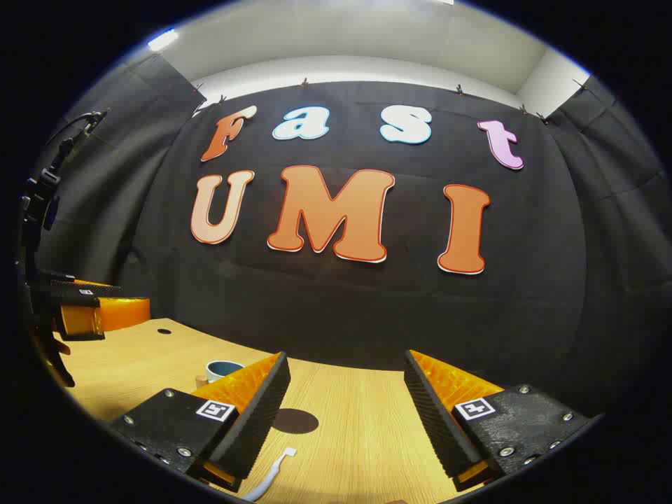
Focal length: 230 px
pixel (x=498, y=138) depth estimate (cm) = 60
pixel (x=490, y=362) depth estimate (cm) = 51
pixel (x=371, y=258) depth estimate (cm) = 61
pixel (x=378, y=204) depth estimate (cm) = 63
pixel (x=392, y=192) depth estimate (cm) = 63
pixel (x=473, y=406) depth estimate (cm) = 6
